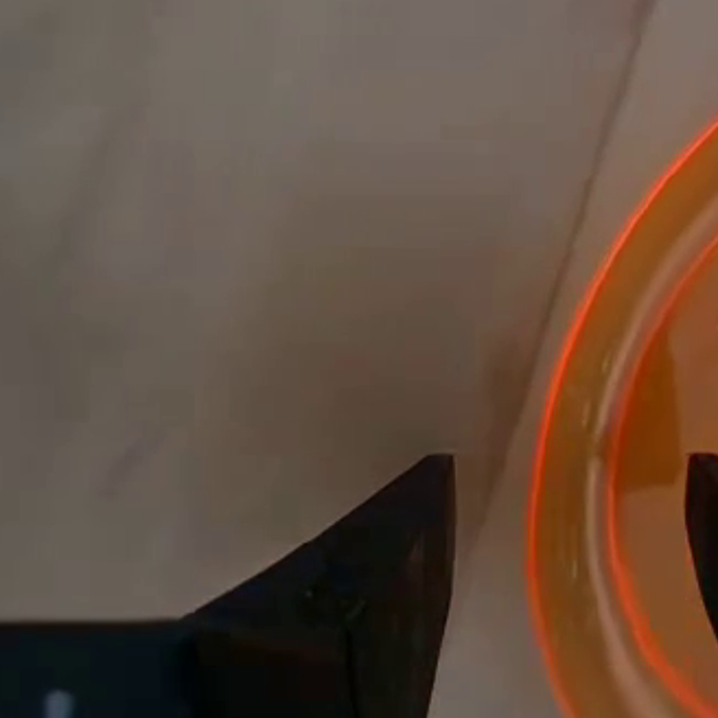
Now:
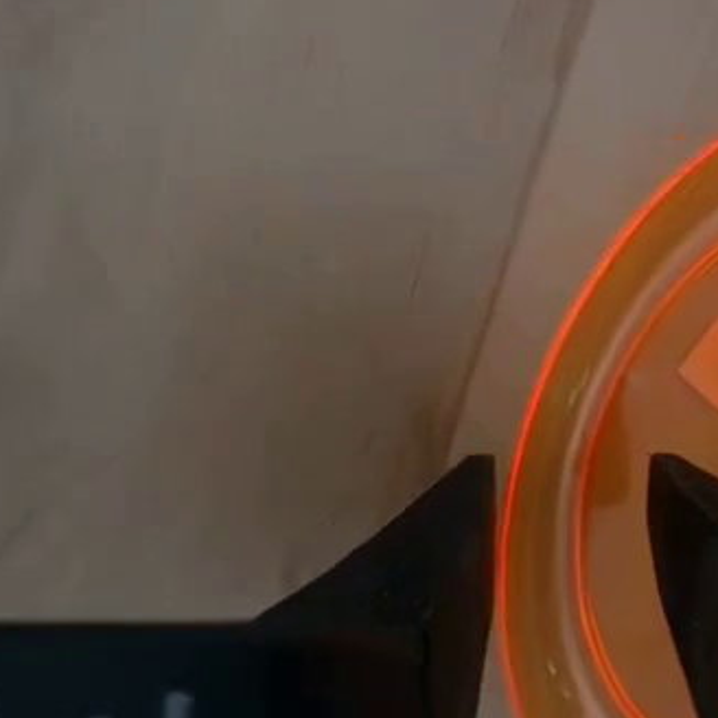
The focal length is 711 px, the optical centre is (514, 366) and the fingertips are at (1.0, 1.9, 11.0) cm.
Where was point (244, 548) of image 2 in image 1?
[318, 495]
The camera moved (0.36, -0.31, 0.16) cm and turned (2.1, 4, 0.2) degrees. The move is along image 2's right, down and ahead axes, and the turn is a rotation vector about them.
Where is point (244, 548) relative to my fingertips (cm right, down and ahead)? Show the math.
Same point in image 1: (318, 495)
Lens distortion: small
With the camera's turn undone = (318, 495) rotated by (-2.1, -4, -0.2) degrees = (262, 526)
Parallax in y = 526 - 548 = -22 px
Pixels from centre = 526 - 366 = 160 px
Depth = (focal length * move down - pixels from centre * move ahead) / parallax = (711 * (-0.31) - 160 * 0.16) / (-22) = (-220.41 - 25.6) / (-22) = -246.01 / (-22) = 11.2 cm
Right of the camera = (x - centre x) * depth / focal length = (244 - 514) * 11.2 / 711 = -4.3 cm
Down from the camera = (y - centre y) * depth / focal length = (548 - 366) * 11.2 / 711 = 2.9 cm
Offset = (right, down, depth) - fingertips = (-4.3, 2.9, 11.2) - (1.0, 1.9, 11.0) = (-5.3, 1.0, 0.2) cm
Between the fingers? no
